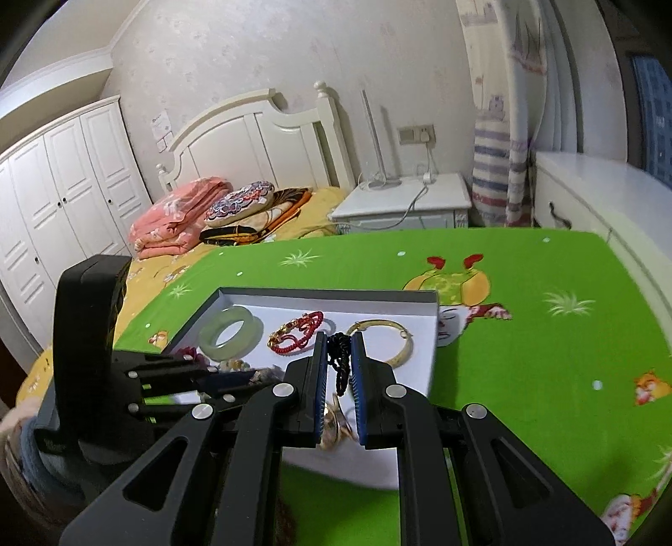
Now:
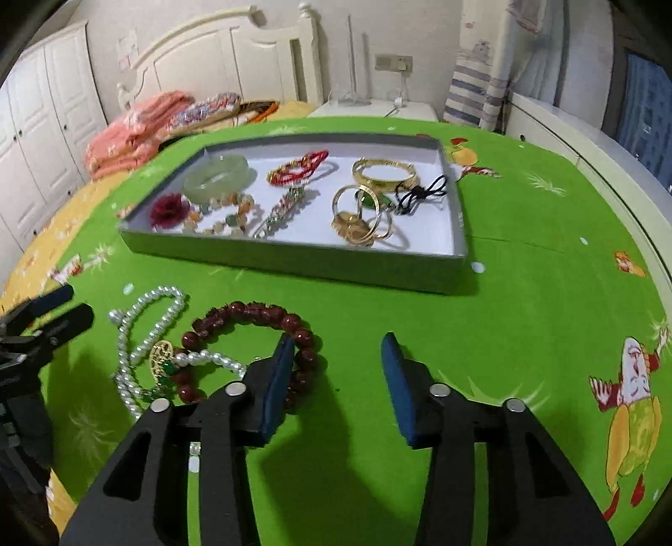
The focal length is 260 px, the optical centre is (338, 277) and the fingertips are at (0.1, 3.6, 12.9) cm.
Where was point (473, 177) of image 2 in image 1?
[477, 327]
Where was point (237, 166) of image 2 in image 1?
[245, 319]
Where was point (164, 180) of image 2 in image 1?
[187, 321]
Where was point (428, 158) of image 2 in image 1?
[427, 312]
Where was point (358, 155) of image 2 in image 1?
[356, 312]
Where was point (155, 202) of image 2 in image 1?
[178, 346]
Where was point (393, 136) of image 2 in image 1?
[388, 292]
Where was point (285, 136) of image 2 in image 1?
[288, 289]
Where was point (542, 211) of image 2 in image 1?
[552, 357]
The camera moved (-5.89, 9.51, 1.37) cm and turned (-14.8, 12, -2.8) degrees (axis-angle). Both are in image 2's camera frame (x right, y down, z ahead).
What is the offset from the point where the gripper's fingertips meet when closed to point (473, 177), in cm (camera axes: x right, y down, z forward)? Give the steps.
Same point in image 1: (477, 327)
Lens distortion: too large to triangulate
Depth by eye ≈ 22.9 cm
Right of the camera ≈ 14.0 cm
Down from the camera ≈ -10.4 cm
From the fingertips = (right, down, depth) - fingertips = (14.0, -10.4, 22.9) - (0.1, 3.6, 12.9) = (13.9, -14.0, 10.0) cm
Would the fingertips close on that exact spot? no
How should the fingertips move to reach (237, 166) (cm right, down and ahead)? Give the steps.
Same point in image 1: (245, 319)
Lens distortion: too large to triangulate
Depth by eye ≈ 23.9 cm
Right of the camera ≈ -10.5 cm
Down from the camera ≈ -11.7 cm
From the fingertips = (right, down, depth) - fingertips = (-10.5, -11.7, 23.9) - (0.1, 3.6, 12.9) = (-10.6, -15.3, 11.0) cm
Would the fingertips close on that exact spot? no
